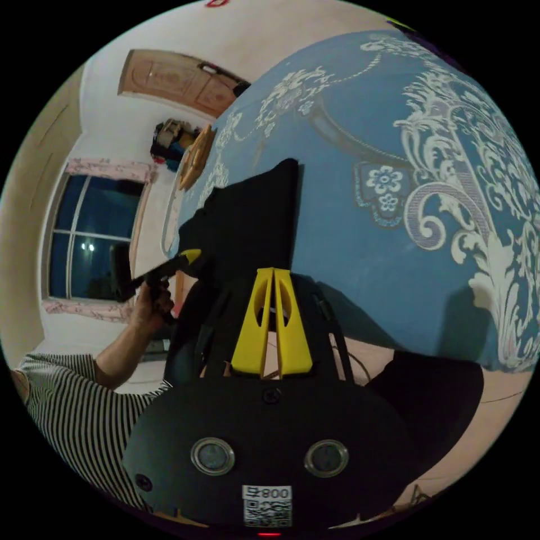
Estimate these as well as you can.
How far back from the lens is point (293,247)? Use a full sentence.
Point (293,247) appears at a camera distance of 0.310m.
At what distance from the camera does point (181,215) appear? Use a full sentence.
The distance between the lens and point (181,215) is 1.247m.
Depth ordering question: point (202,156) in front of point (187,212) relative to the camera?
Yep
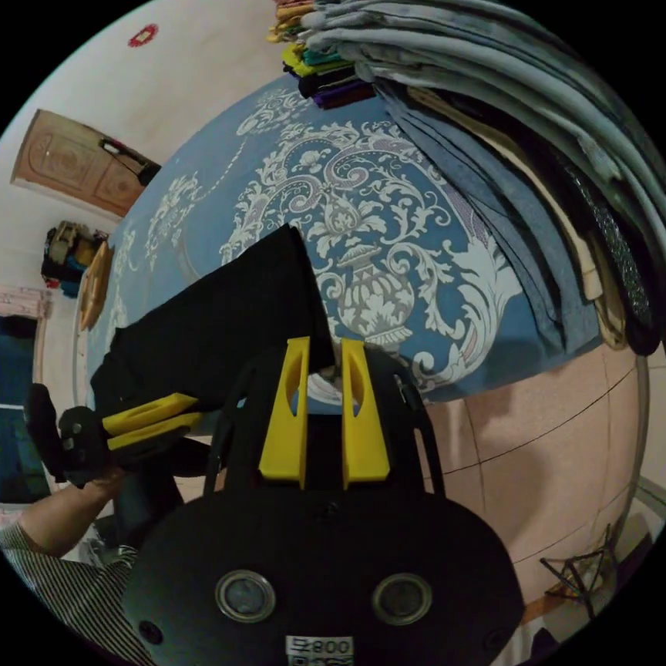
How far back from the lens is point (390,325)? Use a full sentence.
Point (390,325) appears at a camera distance of 0.279m.
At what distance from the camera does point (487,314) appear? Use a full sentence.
The distance between the lens and point (487,314) is 0.239m.
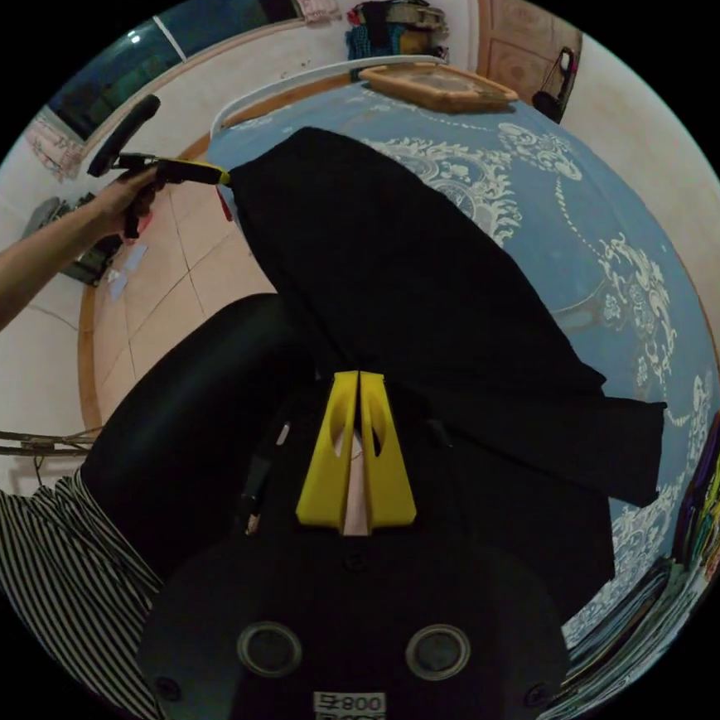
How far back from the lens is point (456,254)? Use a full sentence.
Point (456,254) appears at a camera distance of 0.343m.
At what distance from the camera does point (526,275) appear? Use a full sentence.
The distance between the lens and point (526,275) is 0.367m.
